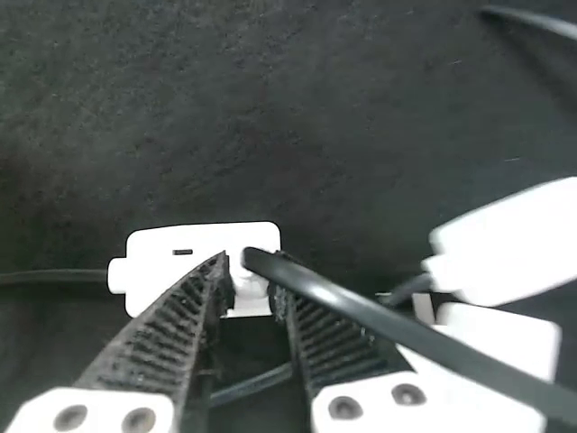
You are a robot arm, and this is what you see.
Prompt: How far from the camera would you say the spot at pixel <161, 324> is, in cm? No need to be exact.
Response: 10 cm

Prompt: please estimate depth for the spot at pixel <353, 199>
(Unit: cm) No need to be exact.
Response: 15 cm

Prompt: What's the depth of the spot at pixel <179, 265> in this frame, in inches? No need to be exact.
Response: 5 in

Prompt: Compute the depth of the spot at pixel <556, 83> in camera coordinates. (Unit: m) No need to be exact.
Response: 0.16 m

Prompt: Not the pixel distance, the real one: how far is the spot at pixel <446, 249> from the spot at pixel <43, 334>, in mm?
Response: 147 mm

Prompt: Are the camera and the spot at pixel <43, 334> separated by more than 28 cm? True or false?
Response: false

